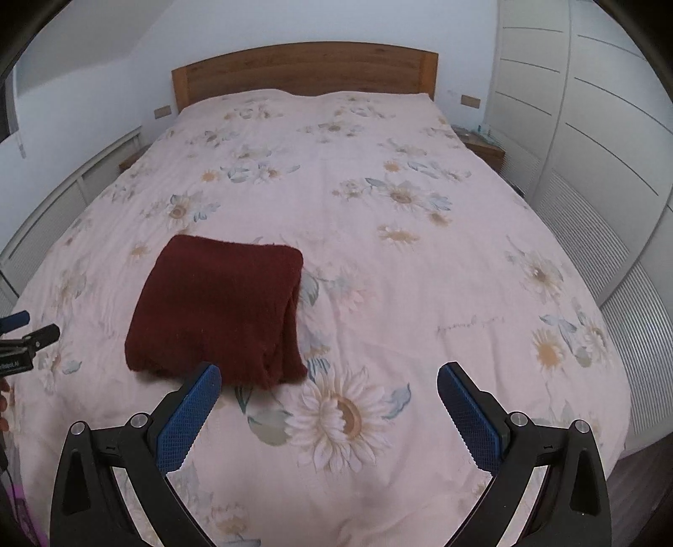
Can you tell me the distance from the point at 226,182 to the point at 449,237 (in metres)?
0.612

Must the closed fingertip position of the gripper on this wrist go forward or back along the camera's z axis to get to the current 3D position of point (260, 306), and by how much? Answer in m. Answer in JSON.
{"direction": "forward", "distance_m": 0.157}

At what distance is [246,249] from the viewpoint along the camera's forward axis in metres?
0.367

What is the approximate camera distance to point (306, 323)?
370mm

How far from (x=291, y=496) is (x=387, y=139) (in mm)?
1120

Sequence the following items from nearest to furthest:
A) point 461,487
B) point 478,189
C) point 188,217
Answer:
point 461,487
point 188,217
point 478,189

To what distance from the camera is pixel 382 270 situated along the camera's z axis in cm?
43.2

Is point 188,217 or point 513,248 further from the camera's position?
point 188,217

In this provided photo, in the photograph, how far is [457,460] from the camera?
9.23 inches

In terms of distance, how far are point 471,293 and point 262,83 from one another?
1.836 m

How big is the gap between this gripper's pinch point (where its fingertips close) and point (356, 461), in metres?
0.203

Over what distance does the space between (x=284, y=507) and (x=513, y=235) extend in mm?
694

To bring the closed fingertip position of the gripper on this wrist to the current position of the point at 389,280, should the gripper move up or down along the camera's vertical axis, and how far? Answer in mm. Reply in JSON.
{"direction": "up", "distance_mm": 48}

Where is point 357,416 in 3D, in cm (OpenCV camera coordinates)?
(3.0, 15.6, 28.2)

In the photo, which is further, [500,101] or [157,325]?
[500,101]

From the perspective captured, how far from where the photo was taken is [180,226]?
0.526 meters

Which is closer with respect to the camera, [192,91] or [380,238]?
[380,238]

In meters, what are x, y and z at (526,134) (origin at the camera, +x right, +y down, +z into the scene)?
(1.264, -0.993, 1.109)

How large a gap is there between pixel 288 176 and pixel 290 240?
0.960 ft

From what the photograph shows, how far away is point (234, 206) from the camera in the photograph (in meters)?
0.569

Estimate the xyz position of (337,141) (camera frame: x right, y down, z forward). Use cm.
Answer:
(1.6, -56.5, 89.0)

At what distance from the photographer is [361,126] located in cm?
99.6

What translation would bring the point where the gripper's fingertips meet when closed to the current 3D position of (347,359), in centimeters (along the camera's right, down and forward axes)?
(1.8, 6.0, 20.3)

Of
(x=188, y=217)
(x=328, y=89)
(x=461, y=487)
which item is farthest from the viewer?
(x=328, y=89)

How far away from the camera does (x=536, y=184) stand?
3.724 feet

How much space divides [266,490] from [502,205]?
2.746ft

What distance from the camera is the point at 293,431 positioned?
27.0 centimetres
